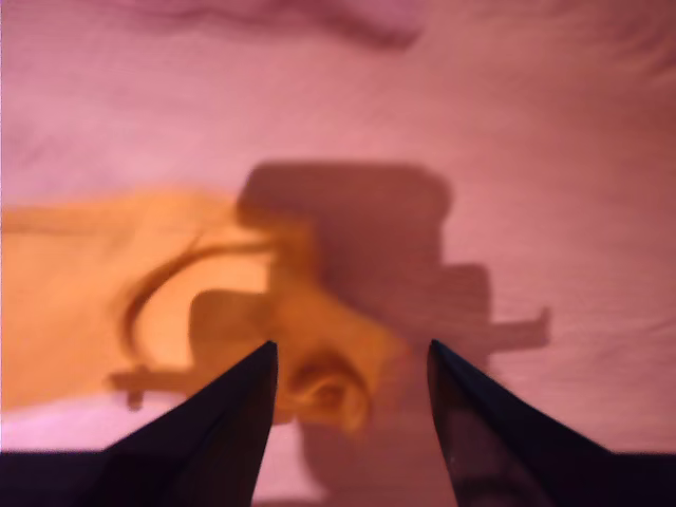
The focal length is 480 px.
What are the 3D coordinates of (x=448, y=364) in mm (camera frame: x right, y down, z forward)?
(25, 26, 114)

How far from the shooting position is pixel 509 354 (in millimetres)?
248

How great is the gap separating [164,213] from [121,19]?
8.3cm

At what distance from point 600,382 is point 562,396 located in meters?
0.03

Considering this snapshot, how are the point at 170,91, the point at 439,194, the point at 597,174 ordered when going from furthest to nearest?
the point at 597,174 > the point at 439,194 > the point at 170,91

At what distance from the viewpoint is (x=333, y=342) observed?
8.57 inches

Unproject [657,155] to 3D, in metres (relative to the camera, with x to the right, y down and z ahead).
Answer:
(0.190, -0.061, 0.292)

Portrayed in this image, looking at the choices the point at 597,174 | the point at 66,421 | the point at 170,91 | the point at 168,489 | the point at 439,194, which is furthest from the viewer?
the point at 597,174

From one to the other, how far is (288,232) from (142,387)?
3.42 inches

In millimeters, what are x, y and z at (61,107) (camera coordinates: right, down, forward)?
(-112, -59, 190)

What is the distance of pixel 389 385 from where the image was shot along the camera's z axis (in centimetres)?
22.6

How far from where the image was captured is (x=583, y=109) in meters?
0.28

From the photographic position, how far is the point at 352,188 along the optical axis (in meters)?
0.23

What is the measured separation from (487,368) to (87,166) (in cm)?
20.5

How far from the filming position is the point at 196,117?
0.21 metres

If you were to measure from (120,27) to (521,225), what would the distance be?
211 mm

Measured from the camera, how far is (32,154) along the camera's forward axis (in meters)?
0.19

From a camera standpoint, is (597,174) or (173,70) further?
(597,174)

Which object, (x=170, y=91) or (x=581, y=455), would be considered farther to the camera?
(x=170, y=91)

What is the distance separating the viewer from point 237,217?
0.682 feet

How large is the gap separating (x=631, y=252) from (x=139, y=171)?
0.872 ft

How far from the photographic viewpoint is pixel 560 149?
0.879 feet

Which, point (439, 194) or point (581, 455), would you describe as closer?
point (581, 455)
